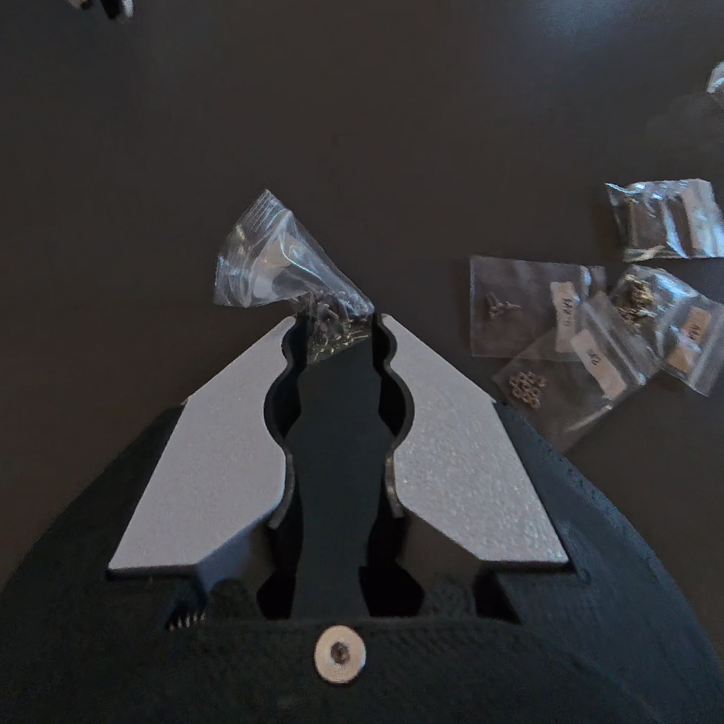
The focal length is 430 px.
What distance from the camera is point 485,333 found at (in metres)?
0.175

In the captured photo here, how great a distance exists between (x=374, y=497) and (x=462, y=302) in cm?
8.3

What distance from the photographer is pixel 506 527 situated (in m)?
0.070

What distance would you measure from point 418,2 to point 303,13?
5.4cm

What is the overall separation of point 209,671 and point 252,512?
2.4 cm

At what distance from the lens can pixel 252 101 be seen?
166 millimetres

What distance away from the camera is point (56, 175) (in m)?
0.144

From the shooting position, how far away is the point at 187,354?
0.146 meters

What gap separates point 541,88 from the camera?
20.1cm

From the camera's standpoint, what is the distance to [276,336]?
0.383ft

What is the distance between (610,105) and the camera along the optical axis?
0.689 ft

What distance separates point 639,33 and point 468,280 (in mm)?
171

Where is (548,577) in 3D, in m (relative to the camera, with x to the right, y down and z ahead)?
(0.027, 0.031, 0.064)

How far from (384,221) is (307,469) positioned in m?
0.100

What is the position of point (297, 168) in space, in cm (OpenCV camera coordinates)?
(-2.6, -7.5, 16.6)

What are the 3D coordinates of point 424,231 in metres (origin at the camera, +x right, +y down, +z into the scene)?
(0.025, -0.053, 0.176)

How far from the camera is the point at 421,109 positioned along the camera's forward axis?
18.4 centimetres
